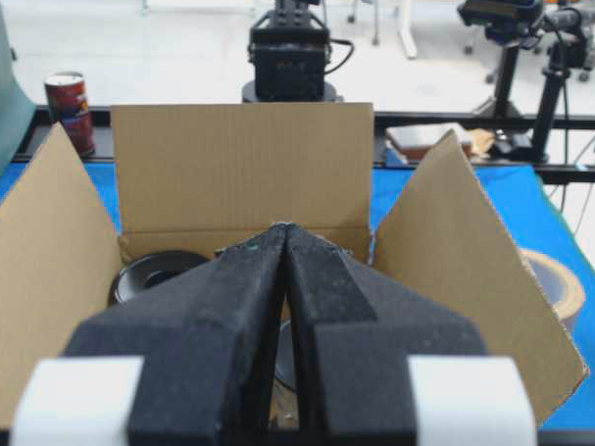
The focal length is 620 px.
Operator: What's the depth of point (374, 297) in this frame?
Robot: 3.6 inches.
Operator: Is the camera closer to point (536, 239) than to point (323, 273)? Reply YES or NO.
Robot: NO.
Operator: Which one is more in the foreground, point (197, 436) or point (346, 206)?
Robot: Point (197, 436).
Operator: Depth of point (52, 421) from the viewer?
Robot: 2.5 inches.
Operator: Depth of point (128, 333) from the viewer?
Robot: 2.9 inches.
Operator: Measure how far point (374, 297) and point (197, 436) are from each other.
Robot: 1.5 inches.
